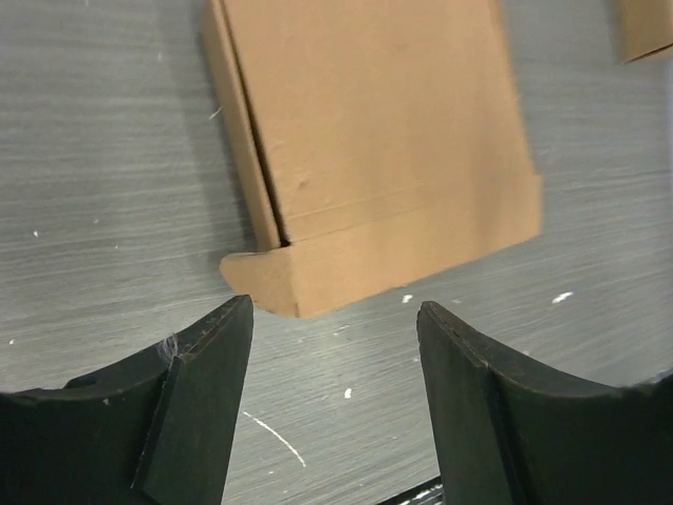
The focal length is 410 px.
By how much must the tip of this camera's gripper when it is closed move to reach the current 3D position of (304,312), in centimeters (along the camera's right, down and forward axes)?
(-2.1, 2.5, 14.7)

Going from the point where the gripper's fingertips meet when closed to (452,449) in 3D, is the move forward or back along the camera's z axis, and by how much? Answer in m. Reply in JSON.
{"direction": "back", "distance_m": 0.045}

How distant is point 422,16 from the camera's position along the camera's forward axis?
33.9cm

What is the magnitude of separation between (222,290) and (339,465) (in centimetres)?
19.4

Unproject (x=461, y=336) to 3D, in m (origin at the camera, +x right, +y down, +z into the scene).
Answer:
(0.031, 0.021, 0.104)

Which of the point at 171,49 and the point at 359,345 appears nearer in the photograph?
the point at 171,49

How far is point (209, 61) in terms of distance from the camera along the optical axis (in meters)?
0.32

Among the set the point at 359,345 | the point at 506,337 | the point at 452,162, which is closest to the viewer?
the point at 452,162

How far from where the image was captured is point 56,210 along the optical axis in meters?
0.28

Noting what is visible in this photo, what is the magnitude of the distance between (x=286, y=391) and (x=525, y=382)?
30.6 cm

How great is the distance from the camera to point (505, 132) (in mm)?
378

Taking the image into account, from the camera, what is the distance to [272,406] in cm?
34.7

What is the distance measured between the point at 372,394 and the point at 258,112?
10.62 inches

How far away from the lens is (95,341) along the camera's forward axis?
290 mm

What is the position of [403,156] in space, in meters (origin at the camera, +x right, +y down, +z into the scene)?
(0.053, -0.078, 0.328)

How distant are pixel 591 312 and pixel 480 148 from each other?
1.055 ft

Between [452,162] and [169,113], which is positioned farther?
[452,162]

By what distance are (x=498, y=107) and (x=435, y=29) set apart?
9.0 cm

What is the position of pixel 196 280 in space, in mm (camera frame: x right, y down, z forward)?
(-110, 20, 321)

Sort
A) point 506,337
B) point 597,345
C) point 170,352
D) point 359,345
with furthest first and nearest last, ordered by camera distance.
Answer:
point 597,345 > point 506,337 > point 359,345 > point 170,352

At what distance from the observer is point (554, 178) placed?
1.666ft

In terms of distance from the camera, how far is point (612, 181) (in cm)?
56.2

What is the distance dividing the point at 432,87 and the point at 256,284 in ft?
0.71

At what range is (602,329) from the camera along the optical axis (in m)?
0.55

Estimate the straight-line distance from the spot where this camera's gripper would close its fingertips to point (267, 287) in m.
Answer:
0.15

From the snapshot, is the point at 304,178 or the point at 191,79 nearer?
the point at 304,178

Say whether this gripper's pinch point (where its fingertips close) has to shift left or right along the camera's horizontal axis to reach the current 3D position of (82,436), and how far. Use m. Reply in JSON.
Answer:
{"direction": "left", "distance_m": 0.031}
